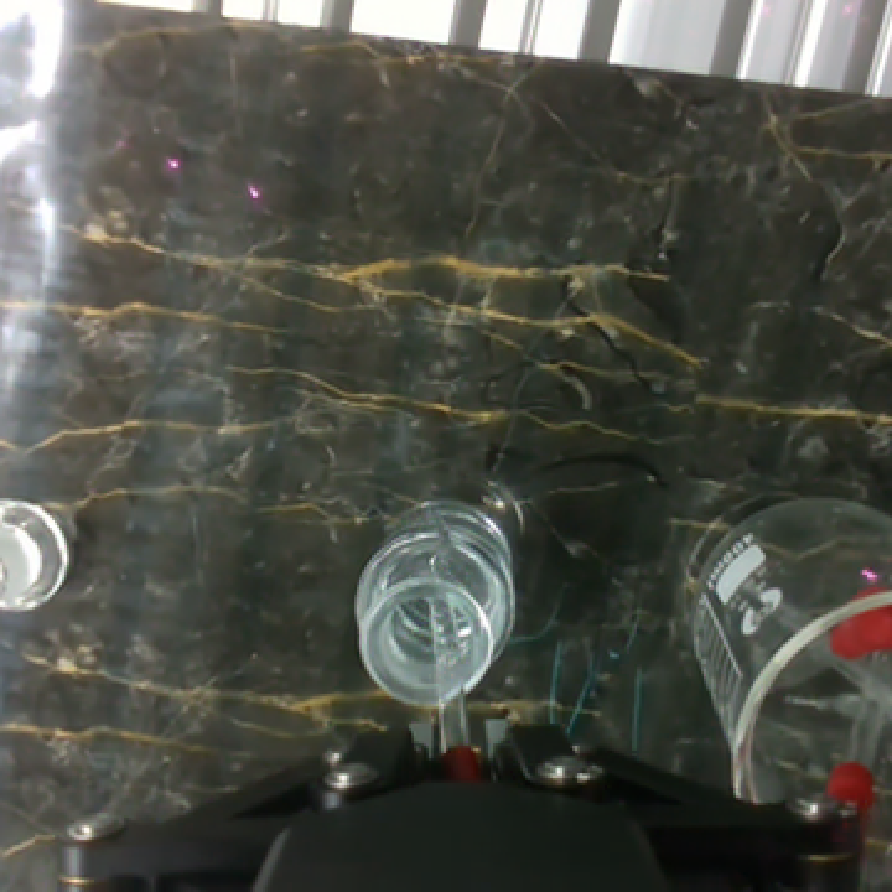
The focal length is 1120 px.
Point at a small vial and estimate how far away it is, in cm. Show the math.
Location: (6, 568)
Endpoints: (6, 501), (6, 608)
Size in the image = 608 - 501 = 107 px
Physical size ≈ 3.5 cm
Distance = focal length * physical size / size in the image = 1120 * 3.5 / 107 = 36.6 cm
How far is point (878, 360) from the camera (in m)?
0.350
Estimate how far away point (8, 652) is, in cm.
38.4
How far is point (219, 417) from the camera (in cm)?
36.5
